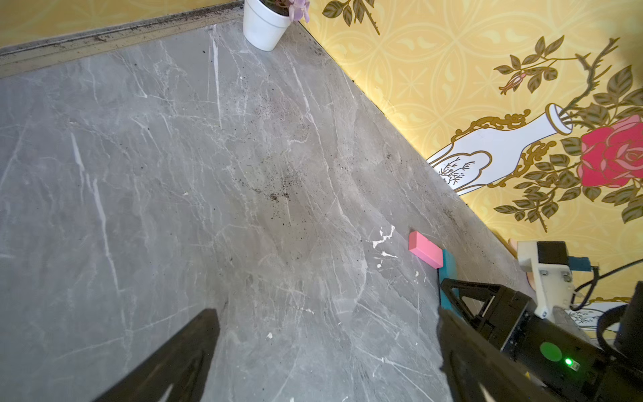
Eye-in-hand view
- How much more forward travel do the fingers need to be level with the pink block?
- 0.203 metres
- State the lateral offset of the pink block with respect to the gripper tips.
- Right: 0.144 metres
